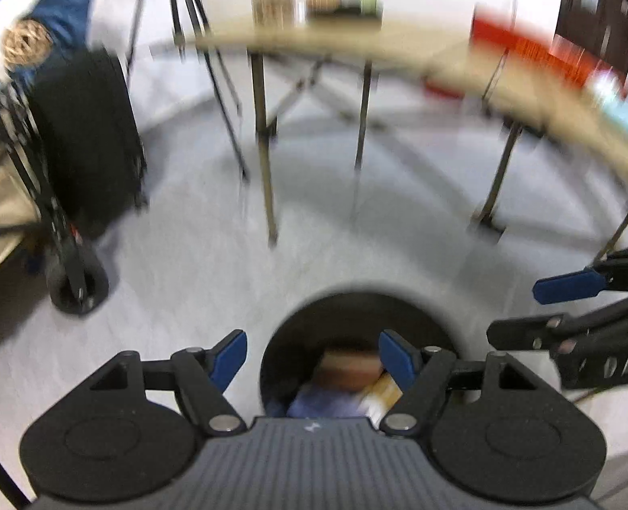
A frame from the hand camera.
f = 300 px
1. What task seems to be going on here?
The gripper seems to be picking items from, or placing them into, a round dark container on the floor.
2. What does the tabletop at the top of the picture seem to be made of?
Light-coloured wood
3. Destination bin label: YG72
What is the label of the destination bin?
YG72
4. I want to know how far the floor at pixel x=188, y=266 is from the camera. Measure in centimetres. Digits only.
70.1
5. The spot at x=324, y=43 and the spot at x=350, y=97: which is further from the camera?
spot at x=350, y=97
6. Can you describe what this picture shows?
A black gripper with blue pads is held over a round dark container with a few items inside, on a pale grey floor near a light wooden table with metal legs and a black case on the left.
